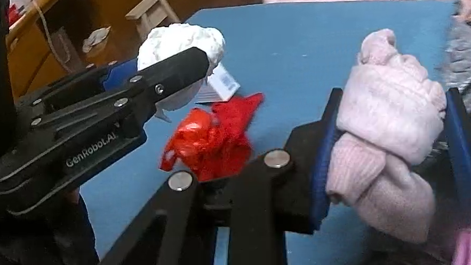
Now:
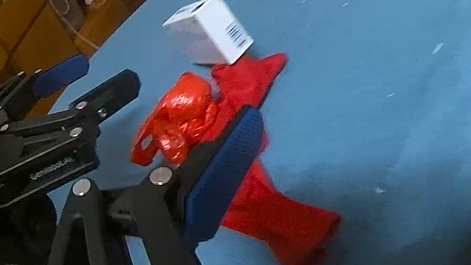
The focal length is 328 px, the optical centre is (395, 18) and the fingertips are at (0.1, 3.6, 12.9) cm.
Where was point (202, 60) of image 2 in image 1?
[204, 100]
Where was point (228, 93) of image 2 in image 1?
[224, 121]
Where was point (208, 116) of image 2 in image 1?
[211, 136]
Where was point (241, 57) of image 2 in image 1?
[231, 96]
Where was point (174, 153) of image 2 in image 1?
[191, 161]
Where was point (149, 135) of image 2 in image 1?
[171, 150]
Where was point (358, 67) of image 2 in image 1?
[312, 100]
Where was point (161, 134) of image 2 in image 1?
[180, 149]
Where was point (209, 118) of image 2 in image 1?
[212, 137]
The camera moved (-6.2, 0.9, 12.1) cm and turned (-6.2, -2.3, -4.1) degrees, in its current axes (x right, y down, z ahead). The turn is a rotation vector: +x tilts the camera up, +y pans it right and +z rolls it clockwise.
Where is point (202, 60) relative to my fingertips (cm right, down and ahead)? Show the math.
Same point in image 1: (204, 100)
Lens distortion: too large to triangulate
Estimated depth: about 28.3 cm
Right of the camera: about -19.2 cm
Down from the camera: about 4.2 cm
Offset = (right, down, depth) - fingertips = (-19.2, 4.2, 28.3) - (0.1, 3.6, 12.9) = (-19.3, 0.6, 15.4) cm
Would the fingertips close on that exact spot? no
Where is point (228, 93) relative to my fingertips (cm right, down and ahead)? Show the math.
Same point in image 1: (224, 121)
Lens distortion: too large to triangulate
Estimated depth: about 24.4 cm
Right of the camera: about -14.0 cm
Down from the camera: about 6.2 cm
Offset = (right, down, depth) - fingertips = (-14.0, 6.2, 24.4) - (0.1, 3.6, 12.9) = (-14.1, 2.6, 11.5) cm
Would the fingertips close on that exact spot? no
